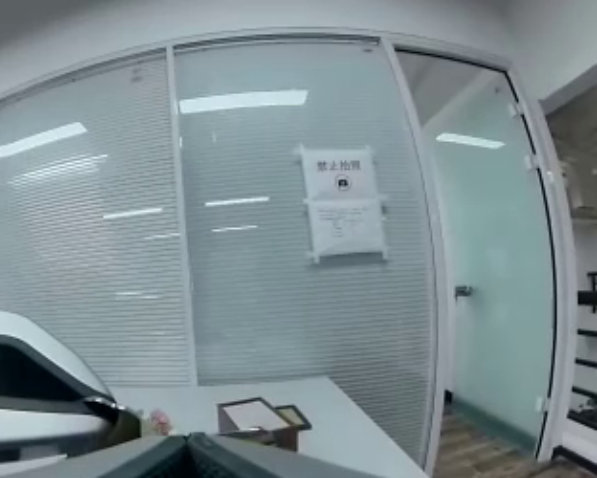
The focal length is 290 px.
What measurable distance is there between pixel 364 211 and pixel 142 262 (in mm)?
971

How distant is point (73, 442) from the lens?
0.275ft

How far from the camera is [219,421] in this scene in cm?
62.9

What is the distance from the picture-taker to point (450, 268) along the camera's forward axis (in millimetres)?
2407

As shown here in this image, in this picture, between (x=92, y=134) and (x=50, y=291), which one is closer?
(x=50, y=291)

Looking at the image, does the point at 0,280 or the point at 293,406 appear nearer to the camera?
the point at 293,406

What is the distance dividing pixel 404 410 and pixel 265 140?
4.441 ft

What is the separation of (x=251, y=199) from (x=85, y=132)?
2.906 feet

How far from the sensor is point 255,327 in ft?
3.75

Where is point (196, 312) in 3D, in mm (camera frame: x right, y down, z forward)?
(-404, 296, 1097)

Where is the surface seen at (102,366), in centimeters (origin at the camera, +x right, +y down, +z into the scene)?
(-81.3, 53.8, 95.4)

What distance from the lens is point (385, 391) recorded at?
122.8 cm

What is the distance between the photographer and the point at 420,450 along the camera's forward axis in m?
1.23

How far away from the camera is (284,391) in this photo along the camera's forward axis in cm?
99.1

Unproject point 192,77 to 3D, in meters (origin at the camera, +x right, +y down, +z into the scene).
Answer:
(-0.451, -0.801, 1.290)

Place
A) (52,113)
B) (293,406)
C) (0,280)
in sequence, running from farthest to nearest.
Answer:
1. (52,113)
2. (0,280)
3. (293,406)

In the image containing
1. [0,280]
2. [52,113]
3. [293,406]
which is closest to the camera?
[293,406]

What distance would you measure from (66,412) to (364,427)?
0.80 meters

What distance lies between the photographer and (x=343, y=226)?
4.220 feet

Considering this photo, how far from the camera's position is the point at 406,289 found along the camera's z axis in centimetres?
132.0

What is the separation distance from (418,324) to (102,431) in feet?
4.57

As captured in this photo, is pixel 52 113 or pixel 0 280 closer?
pixel 0 280

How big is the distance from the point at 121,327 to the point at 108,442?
114.0cm
